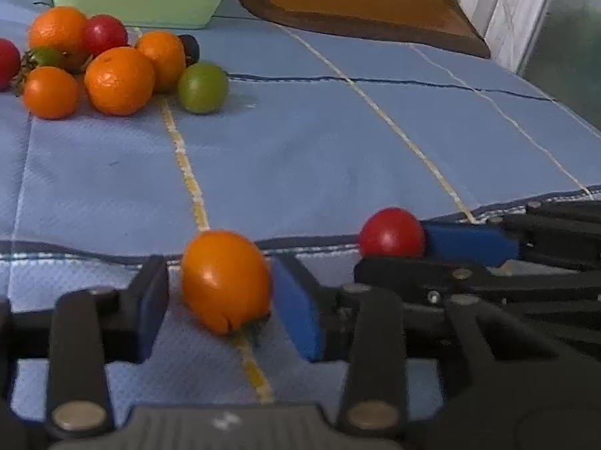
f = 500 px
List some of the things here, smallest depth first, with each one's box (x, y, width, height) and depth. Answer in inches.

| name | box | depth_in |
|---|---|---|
| red tomato | [358, 207, 68, 50] | 7.5 |
| green lime | [24, 46, 41, 22] | 10.2 |
| green lime | [177, 61, 52, 53] | 10.7 |
| red tomato | [83, 15, 46, 42] | 10.8 |

